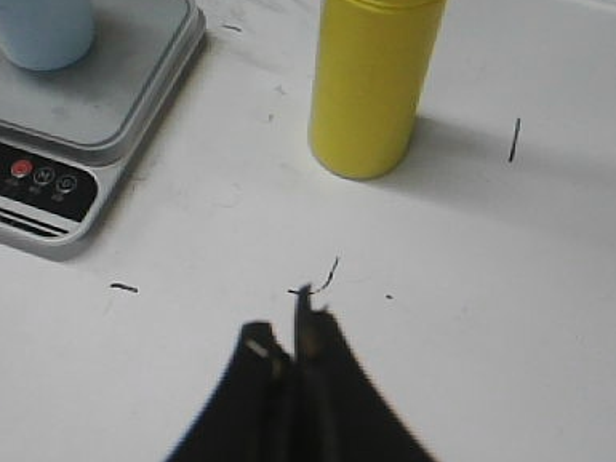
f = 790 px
> the camera and the spot at [381, 117] more than 0.3 m apart? True or false?
true
> the camera and the spot at [402, 384] more than 0.2 m apart? True or false?
true
> the camera and the spot at [506, 357] more than 0.2 m apart? True or false?
true
> the camera and the spot at [168, 194] more than 0.3 m apart? True or false?
true
